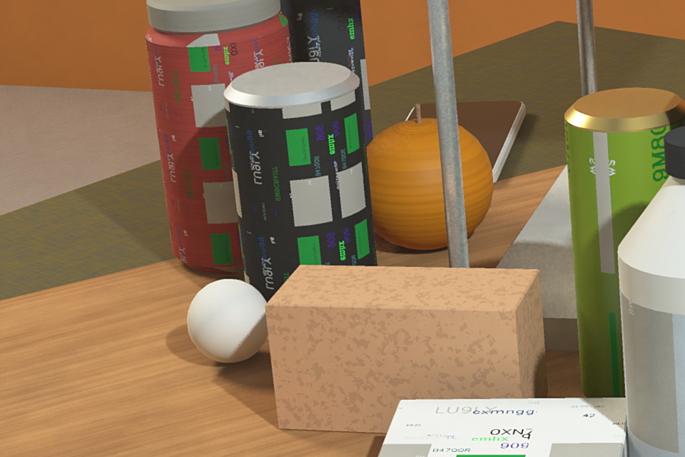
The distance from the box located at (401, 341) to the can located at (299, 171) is 136 mm.
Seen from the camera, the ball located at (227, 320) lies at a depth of 1032 mm.
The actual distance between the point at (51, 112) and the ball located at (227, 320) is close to 3525 mm.
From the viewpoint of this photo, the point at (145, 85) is 4583 mm away.
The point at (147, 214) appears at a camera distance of 1281 mm.
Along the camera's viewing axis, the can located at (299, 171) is 1046 mm out.
